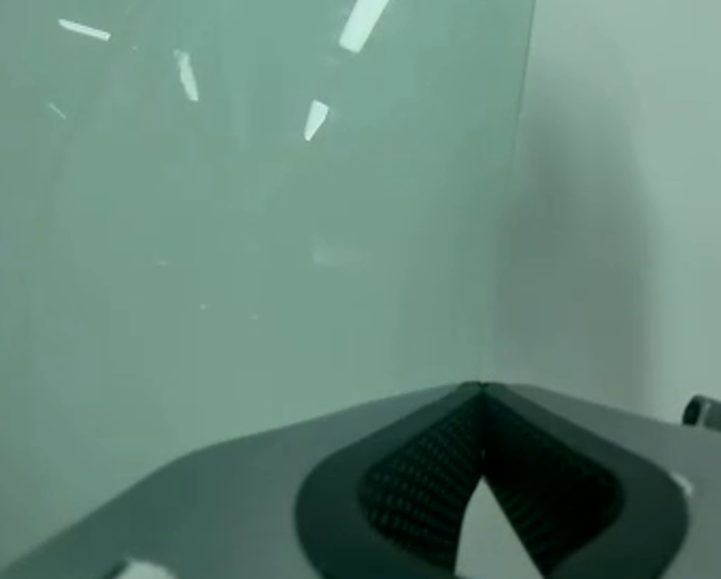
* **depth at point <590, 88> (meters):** 0.277
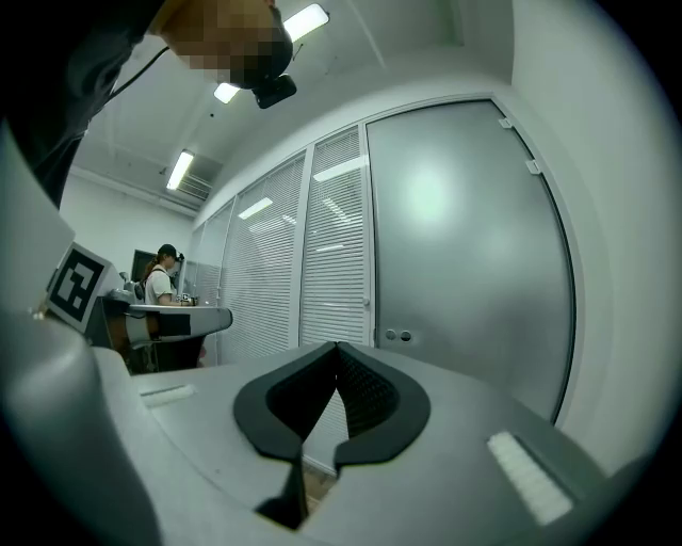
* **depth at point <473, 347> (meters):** 0.444
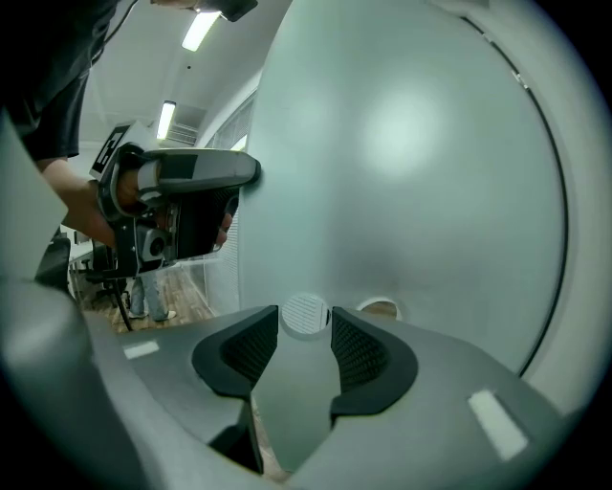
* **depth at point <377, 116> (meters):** 0.355
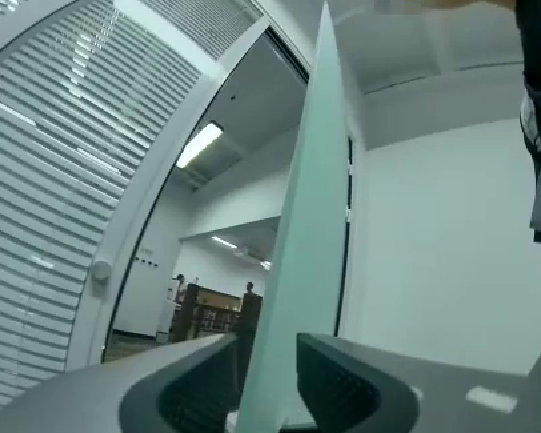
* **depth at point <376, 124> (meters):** 1.435
